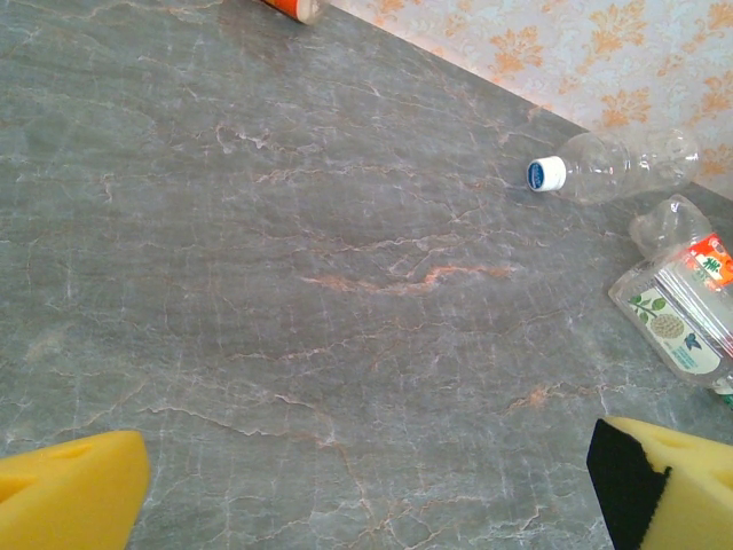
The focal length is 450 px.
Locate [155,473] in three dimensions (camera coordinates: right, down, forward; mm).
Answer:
(-101, 97, 218)

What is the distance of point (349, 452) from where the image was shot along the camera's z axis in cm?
25.5

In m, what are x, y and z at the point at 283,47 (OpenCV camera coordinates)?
(-0.069, -0.202, 0.396)

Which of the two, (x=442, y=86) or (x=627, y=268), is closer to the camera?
(x=627, y=268)

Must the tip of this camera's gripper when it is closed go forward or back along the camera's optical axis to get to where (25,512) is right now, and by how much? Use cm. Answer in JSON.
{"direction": "back", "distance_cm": 2.9}

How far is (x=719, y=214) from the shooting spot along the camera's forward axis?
1.758 feet

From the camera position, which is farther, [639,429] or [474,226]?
[474,226]

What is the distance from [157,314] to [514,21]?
429mm

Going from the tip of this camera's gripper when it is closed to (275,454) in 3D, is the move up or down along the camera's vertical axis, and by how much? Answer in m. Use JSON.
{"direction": "down", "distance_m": 0.061}

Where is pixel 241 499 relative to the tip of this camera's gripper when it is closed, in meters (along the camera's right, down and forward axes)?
(-0.062, 0.078, 0.132)

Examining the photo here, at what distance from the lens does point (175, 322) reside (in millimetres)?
255

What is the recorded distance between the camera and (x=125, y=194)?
28.0cm

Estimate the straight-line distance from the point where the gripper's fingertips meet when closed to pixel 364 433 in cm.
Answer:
17.9

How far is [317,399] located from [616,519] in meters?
0.196

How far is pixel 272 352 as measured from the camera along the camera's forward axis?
267mm

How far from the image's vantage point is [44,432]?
21.0 cm

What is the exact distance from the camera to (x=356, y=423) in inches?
10.40

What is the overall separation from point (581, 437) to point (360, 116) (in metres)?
0.305

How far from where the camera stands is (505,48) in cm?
46.7

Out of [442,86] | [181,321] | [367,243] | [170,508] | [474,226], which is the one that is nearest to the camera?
[170,508]

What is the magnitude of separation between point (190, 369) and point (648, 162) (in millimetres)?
423

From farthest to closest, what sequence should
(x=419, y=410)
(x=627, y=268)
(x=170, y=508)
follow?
1. (x=627, y=268)
2. (x=419, y=410)
3. (x=170, y=508)

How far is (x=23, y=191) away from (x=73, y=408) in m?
0.132

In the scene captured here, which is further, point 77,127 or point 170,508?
point 77,127

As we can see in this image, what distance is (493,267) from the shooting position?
1.186 ft

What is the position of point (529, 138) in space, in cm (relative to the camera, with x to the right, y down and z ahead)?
(17.6, -14.4, 46.7)

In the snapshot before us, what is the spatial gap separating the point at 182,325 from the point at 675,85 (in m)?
0.529
